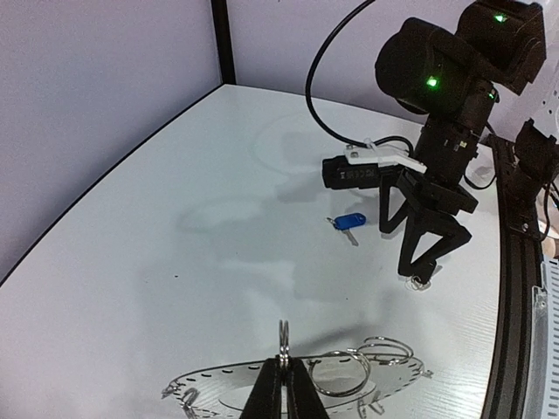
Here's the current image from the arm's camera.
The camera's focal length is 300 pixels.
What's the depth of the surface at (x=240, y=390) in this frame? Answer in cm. Roughly 18.8 centimeters
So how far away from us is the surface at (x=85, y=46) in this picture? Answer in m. Roughly 0.421 meters
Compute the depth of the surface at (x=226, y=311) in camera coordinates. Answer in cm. Roughly 33.7 centimeters
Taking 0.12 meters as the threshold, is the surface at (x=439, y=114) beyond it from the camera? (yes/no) Yes
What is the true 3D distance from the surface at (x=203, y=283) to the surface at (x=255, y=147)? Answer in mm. Roughly 293 millimeters
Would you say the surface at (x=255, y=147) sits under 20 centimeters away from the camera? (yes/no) No
